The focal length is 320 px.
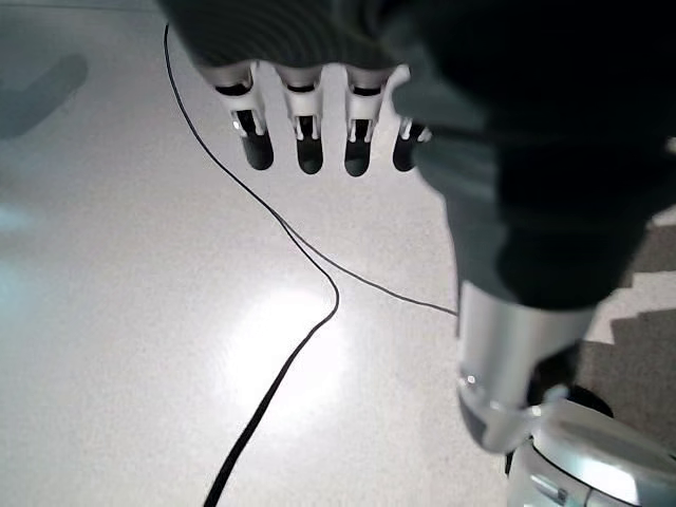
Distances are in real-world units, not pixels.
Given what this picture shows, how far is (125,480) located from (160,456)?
79 mm

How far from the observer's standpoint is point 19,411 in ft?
2.203

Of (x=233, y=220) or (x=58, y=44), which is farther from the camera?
(x=58, y=44)

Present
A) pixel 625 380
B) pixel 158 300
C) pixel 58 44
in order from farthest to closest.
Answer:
pixel 58 44 > pixel 158 300 > pixel 625 380

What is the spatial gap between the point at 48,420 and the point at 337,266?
65.4 cm

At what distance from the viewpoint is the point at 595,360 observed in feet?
1.565

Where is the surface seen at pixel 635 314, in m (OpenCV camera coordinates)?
(0.439, 0.055, 0.477)

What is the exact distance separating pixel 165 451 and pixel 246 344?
0.771ft

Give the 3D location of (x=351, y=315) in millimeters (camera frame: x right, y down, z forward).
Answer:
(33, 69, 581)

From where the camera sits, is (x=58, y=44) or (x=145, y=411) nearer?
(x=145, y=411)

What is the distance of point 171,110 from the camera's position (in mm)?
798

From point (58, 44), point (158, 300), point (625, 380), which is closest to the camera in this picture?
point (625, 380)

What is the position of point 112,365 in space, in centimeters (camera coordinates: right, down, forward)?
(-43.9, 17.8, 65.3)

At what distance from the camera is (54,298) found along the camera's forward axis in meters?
0.723

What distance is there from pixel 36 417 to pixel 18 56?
3.489 ft

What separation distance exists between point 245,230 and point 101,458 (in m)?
0.506

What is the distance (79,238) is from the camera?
29.60 inches

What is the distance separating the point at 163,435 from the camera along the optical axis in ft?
1.956

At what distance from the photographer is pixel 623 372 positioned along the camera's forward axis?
18.26 inches

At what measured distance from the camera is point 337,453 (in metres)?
0.528

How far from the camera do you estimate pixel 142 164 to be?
772 mm

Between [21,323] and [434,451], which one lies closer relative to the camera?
[434,451]

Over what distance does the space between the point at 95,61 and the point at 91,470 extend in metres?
1.014
